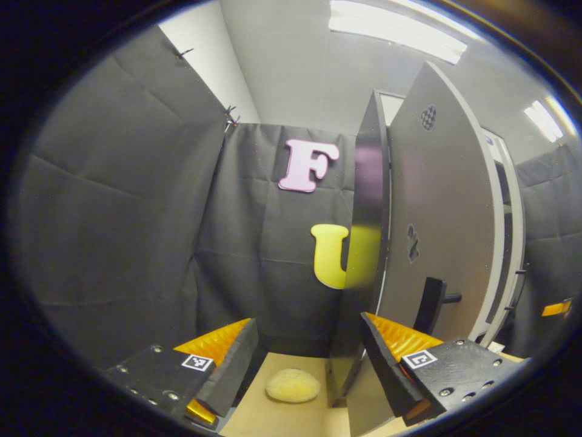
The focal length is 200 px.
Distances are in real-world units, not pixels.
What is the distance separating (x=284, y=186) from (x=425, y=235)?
74.4 centimetres

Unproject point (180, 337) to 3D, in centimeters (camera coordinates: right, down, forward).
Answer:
(-46.5, 54.7, 55.8)

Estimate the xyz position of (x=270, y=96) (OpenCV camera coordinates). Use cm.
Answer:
(-24.8, -155.4, 176.1)

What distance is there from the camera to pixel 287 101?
1834 millimetres

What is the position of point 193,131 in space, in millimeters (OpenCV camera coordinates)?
(-448, -447, 715)

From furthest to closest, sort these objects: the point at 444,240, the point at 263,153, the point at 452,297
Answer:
the point at 263,153 > the point at 444,240 > the point at 452,297

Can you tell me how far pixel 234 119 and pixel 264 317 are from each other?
1264 millimetres

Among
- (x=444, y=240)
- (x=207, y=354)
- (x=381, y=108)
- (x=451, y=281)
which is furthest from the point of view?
(x=381, y=108)

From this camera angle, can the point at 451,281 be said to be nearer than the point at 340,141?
Yes

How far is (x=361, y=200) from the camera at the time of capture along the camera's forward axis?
1.831ft

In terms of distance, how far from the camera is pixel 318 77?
1416 mm

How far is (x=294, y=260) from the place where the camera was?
81.3 cm

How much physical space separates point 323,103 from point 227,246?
1.981 m

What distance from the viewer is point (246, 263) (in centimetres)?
78.6

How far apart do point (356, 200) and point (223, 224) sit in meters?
0.564

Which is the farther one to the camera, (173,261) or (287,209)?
(287,209)

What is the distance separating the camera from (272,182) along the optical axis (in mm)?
906

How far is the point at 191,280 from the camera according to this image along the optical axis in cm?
71.1

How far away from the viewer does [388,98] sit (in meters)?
0.399

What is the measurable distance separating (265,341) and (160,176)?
900 millimetres

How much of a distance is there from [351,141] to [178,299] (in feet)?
4.136

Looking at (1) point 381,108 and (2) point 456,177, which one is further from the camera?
(1) point 381,108

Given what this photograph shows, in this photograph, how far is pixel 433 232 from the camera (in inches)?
7.93
